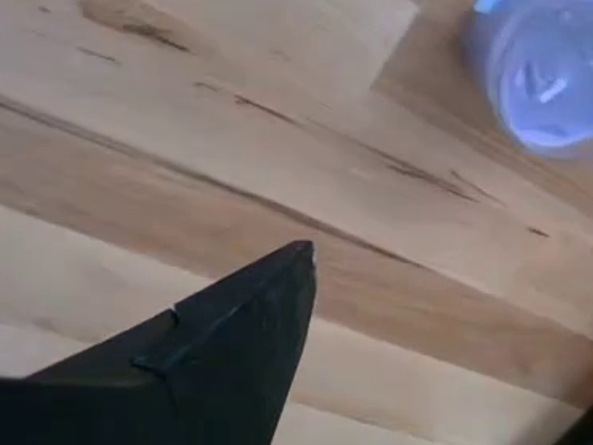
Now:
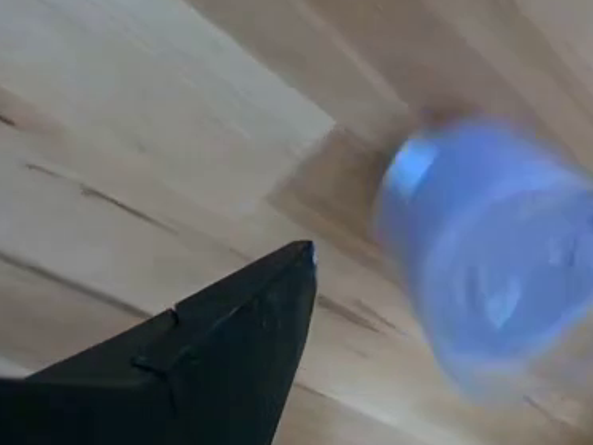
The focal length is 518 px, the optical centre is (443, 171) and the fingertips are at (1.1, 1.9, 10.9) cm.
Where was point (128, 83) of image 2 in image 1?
[265, 1]
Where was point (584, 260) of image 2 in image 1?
out of view
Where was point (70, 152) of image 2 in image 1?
[227, 67]
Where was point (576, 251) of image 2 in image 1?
out of view
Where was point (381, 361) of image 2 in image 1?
[482, 228]
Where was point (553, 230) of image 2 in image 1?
[588, 38]
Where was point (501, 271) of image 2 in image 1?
[551, 65]
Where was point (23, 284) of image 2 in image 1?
[193, 192]
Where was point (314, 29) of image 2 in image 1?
out of view
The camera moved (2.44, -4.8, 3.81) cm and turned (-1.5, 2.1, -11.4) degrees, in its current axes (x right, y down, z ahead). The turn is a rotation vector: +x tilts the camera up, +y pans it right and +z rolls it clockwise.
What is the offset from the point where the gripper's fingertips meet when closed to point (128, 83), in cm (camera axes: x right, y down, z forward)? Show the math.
Same point in image 1: (265, 1)
Lens distortion: small
With the camera's turn undone = (265, 1) rotated by (1.5, -2.1, 11.4) degrees = (281, -51)
Disparity in x = 281 − 128 = 153 px
Pixels from centre = 281 − 443 = -162 px
Depth = (focal length × move right − pixels from centre × move ahead) ÷ disparity = (518 × 2.44 − (-162) × 3.81) ÷ 153 = (1263.92 − (-617.22)) ÷ 153 = 1881.14 ÷ 153 = 12.3 cm
Right of the camera = (x − centre x) × depth ÷ focal length = (128 − 443) × 12.3 ÷ 518 = -7.5 cm
Down from the camera = (y − centre y) × depth ÷ focal length = (83 − 171) × 12.3 ÷ 518 = -2.1 cm
Offset = (right, down, depth) − fingertips = (-7.5, -2.1, 12.3) − (1.1, 1.9, 10.9) = (-8.6, -4.0, 1.4) cm
Between the fingers? no
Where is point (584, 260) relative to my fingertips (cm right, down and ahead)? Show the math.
Same point in image 1: out of view, so can't triangulate
Depth ≈ 12.6 cm
Right of the camera = (x − centre x) × depth ÷ focal length = (584 − 443) × 12.6 ÷ 518 = 3.4 cm
Down from the camera = (y − centre y) × depth ÷ focal length = (260 − 171) × 12.6 ÷ 518 = 2.2 cm
Offset = (right, down, depth) − fingertips = (3.4, 2.2, 12.6) − (1.1, 1.9, 10.9) = (2.3, 0.3, 1.7) cm
Between the fingers? maybe
